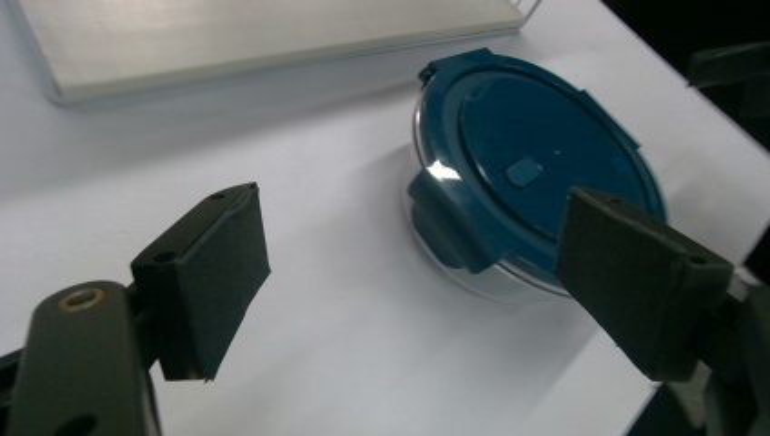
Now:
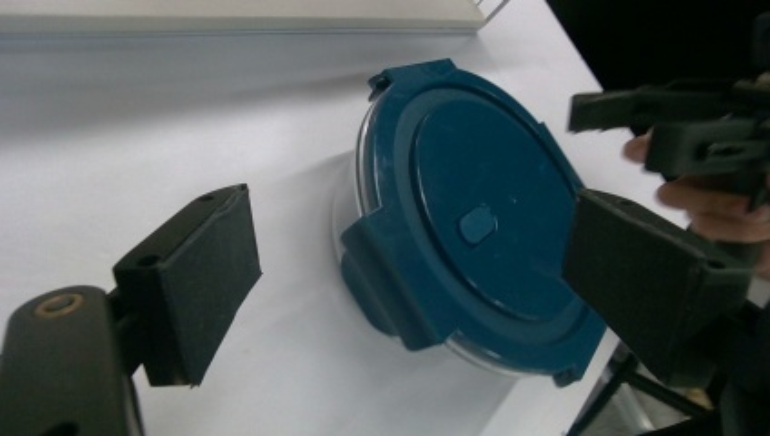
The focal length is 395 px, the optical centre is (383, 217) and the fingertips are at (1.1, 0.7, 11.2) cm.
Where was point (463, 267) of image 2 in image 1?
[513, 205]
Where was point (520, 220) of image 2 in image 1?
[564, 167]
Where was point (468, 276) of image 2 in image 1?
[519, 212]
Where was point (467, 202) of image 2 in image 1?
[513, 155]
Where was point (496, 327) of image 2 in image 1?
[549, 252]
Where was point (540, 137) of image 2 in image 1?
[581, 101]
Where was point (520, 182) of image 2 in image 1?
[561, 134]
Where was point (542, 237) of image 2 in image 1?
[588, 176]
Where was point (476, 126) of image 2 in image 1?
[515, 93]
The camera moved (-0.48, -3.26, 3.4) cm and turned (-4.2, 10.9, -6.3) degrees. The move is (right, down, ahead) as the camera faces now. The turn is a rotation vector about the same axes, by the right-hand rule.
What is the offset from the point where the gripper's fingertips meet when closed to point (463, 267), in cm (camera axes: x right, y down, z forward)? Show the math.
Same point in image 1: (513, 205)
Lens distortion: small
With the camera's turn undone = (513, 205) rotated by (4.2, -10.9, 6.3) degrees = (436, 187)
Shift in y = 187 - 267 = -80 px
Pixels from centre = 187 - 217 = -30 px
Depth = (focal length * move down - pixels from centre * move ahead) / shift = (395 * (-3.26) - (-30) * 3.4) / (-80) = (-1287.7 - (-102)) / (-80) = -1185.7 / (-80) = 14.8 cm
Right of the camera = (x - centre x) * depth / focal length = (463 - 383) * 14.8 / 395 = 3.0 cm
Down from the camera = (y - centre y) * depth / focal length = (267 - 217) * 14.8 / 395 = 1.9 cm
Offset = (right, down, depth) - fingertips = (3.0, 1.9, 14.8) - (1.1, 0.7, 11.2) = (1.9, 1.2, 3.6) cm
Between the fingers? no
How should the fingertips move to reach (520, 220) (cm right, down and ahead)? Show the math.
Same point in image 1: (564, 167)
Lens distortion: small
With the camera's turn undone = (564, 167) rotated by (4.2, -10.9, 6.3) degrees = (486, 157)
Shift in y = 157 - 220 = -63 px
Pixels from centre = 157 - 217 = -60 px
Depth = (focal length * move down - pixels from centre * move ahead) / shift = (395 * (-3.26) - (-60) * 3.4) / (-63) = (-1287.7 - (-204)) / (-63) = -1083.7 / (-63) = 17.2 cm
Right of the camera = (x - centre x) * depth / focal length = (520 - 383) * 17.2 / 395 = 6.0 cm
Down from the camera = (y - centre y) * depth / focal length = (220 - 217) * 17.2 / 395 = 0.1 cm
Offset = (right, down, depth) - fingertips = (6.0, 0.1, 17.2) - (1.1, 0.7, 11.2) = (4.9, -0.6, 6.0) cm
Between the fingers? no
